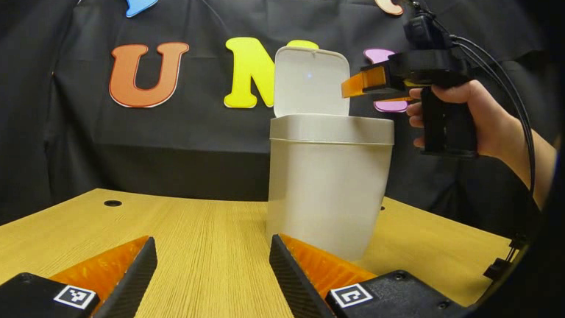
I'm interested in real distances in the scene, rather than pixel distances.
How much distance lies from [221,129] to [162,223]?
0.37 metres

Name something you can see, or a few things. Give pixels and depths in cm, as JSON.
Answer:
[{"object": "white garbage bin", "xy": [327, 182], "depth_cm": 33.4}, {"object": "wooden desk", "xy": [204, 256], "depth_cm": 36.2}]

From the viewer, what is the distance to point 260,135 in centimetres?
73.3

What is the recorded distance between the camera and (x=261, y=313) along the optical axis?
239 mm

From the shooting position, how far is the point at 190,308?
22.2 cm

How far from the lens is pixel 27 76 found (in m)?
0.39

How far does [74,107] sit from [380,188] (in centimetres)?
92.1

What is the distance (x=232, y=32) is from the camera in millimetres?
699

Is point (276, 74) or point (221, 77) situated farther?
point (221, 77)

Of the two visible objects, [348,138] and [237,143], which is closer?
[348,138]

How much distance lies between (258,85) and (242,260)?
590 millimetres

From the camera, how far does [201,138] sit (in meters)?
0.69

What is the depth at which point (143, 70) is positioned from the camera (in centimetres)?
63.5

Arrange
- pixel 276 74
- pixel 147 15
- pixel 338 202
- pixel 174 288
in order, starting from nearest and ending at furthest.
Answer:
pixel 174 288
pixel 338 202
pixel 276 74
pixel 147 15

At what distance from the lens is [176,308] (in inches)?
8.47

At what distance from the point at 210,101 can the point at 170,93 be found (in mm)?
135

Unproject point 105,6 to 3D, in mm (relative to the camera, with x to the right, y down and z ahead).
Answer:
(-677, -731, 564)

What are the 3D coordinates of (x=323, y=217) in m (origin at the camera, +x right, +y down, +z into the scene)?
(0.065, 0.098, 0.341)
